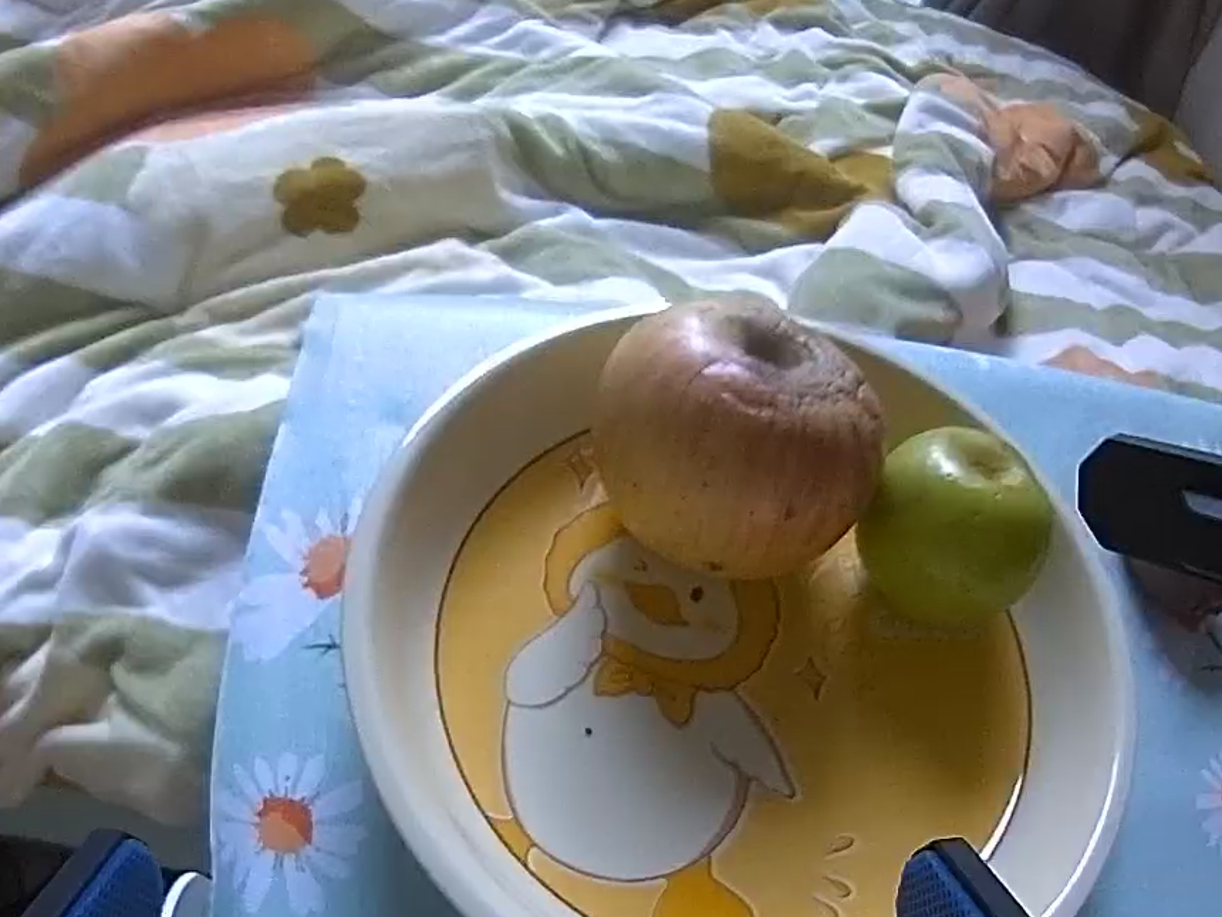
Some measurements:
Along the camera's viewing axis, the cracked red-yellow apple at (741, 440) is 7.0 in out.
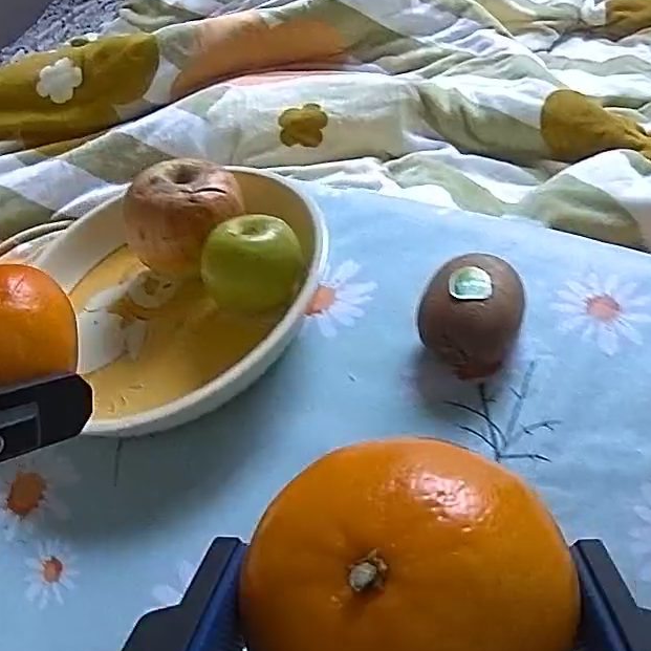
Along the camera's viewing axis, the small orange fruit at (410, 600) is 3.4 in out.
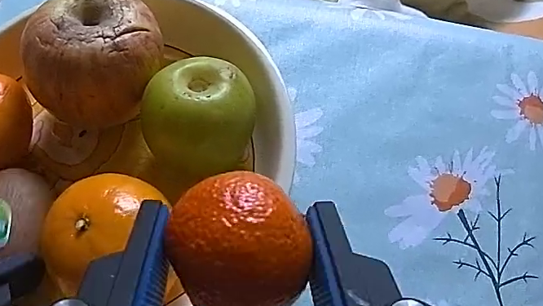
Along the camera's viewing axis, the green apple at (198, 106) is 8.0 in out.
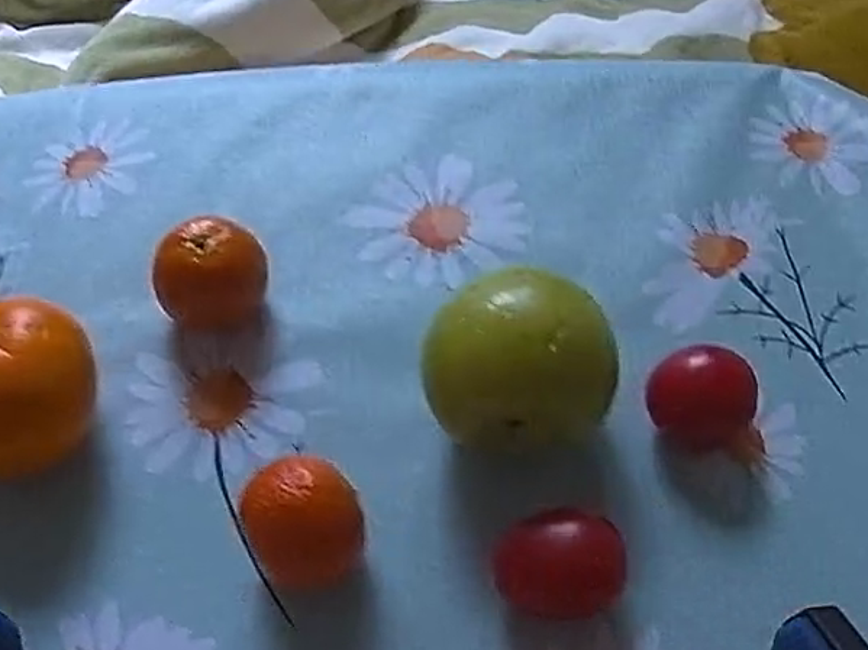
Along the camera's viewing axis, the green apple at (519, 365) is 8.7 in out.
